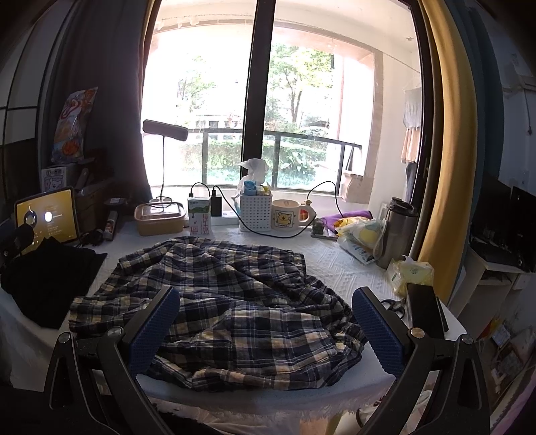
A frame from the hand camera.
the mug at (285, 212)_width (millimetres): 145
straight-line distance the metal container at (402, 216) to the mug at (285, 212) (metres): 0.340
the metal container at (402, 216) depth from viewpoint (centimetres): 39.5
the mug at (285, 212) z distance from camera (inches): 24.4
